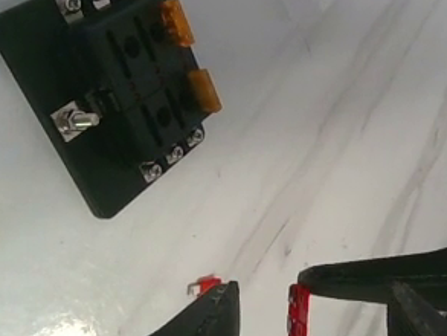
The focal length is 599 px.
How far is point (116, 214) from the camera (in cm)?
25.2
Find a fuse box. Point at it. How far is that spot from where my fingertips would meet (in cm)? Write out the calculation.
Where the fingertips would meet: pixel (287, 289), depth ~ 15.0 cm
Fuse box: pixel (107, 86), depth ~ 22.4 cm
Ahead = object depth - fingertip depth = 22.4 - 15.0 = 7.4 cm
Right of the fingertips ~ -7.1 cm
Down from the fingertips ~ -6.7 cm
Distance = sqrt(ahead**2 + right**2 + down**2) = sqrt(7.4**2 + (-7.1)**2 + (-6.7)**2) = 12.2 cm
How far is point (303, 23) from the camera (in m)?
0.35
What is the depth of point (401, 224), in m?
0.49
